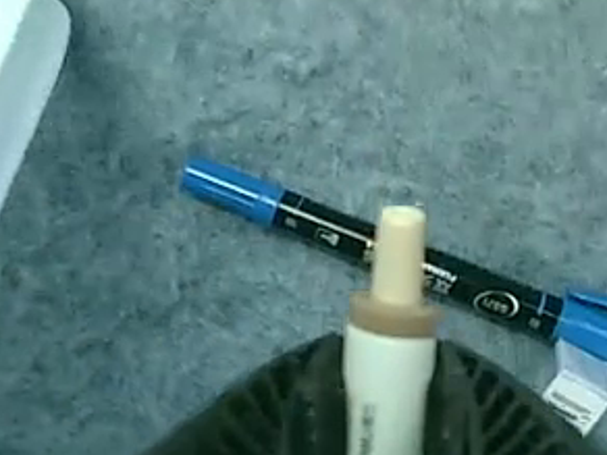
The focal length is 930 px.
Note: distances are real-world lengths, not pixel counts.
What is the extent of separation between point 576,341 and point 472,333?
0.028 meters

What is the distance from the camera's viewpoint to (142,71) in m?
0.244

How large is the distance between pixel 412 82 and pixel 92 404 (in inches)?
4.88

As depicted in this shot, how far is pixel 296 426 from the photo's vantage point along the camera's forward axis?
112 millimetres

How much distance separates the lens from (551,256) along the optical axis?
23.4cm

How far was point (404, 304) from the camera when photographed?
0.392ft

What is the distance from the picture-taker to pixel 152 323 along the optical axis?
0.259 metres

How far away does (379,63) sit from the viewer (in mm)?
232

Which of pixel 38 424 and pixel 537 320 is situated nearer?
pixel 537 320

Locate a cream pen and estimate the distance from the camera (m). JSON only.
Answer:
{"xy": [379, 399], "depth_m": 0.120}

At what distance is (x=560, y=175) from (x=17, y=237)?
0.143 m

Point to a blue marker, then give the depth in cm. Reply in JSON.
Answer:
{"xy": [437, 279], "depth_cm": 23.1}

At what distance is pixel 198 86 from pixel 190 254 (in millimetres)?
44

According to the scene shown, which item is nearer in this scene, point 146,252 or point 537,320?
point 537,320

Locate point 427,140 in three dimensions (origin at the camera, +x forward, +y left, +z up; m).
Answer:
(0.234, -0.031, 0.022)

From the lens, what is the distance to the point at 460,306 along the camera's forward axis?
24.2 centimetres

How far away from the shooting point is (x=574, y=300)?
232mm

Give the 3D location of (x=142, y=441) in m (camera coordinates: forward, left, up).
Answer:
(0.268, 0.043, -0.058)

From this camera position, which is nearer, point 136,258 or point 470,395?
point 470,395
